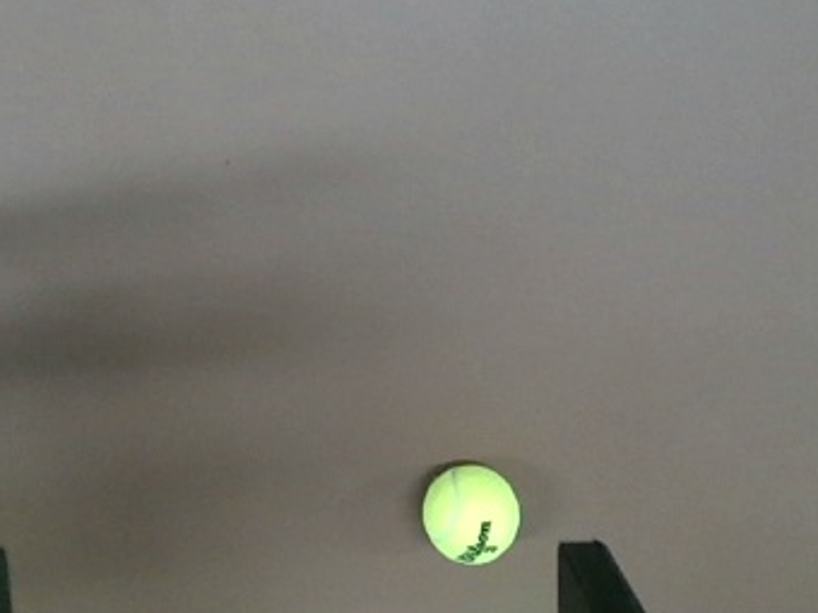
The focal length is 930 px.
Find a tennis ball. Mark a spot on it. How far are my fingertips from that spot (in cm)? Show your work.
Where the fingertips would meet: pixel (286, 558), depth ≈ 16.4 cm
Tennis ball: pixel (472, 503), depth ≈ 64.0 cm
Ahead = object depth − fingertip depth = 64.0 − 16.4 = 47.6 cm
Right of the fingertips ≈ 9.7 cm
Down from the fingertips ≈ 13.6 cm
Straight-line distance = √(ahead² + right² + down²) = √(47.6² + 9.7² + 13.6²) = 50.4 cm
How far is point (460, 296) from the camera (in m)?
0.656
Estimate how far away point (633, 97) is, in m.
0.620
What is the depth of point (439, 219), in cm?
64.3
